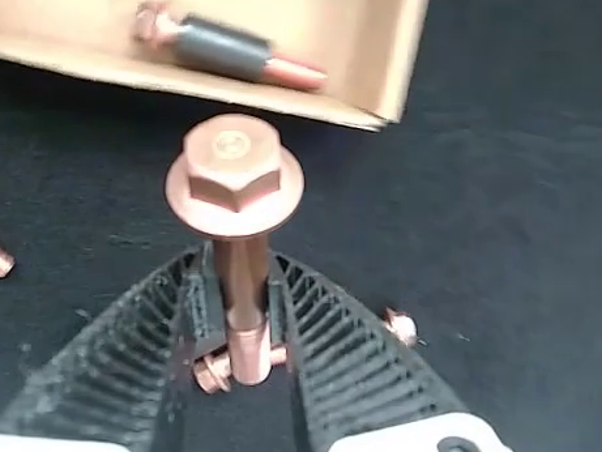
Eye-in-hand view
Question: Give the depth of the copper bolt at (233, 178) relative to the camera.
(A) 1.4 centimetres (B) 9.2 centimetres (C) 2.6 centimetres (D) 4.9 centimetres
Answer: (B) 9.2 centimetres

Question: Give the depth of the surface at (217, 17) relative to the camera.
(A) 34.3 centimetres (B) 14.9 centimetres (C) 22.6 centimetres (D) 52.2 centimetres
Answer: (C) 22.6 centimetres

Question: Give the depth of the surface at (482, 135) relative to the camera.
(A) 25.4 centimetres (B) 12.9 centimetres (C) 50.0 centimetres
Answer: (A) 25.4 centimetres

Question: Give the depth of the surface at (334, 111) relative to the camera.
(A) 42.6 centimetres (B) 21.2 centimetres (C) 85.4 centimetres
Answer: (B) 21.2 centimetres

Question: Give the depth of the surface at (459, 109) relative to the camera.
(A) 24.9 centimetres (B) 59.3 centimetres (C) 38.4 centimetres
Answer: (A) 24.9 centimetres

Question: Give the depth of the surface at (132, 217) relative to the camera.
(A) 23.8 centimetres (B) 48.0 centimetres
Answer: (A) 23.8 centimetres

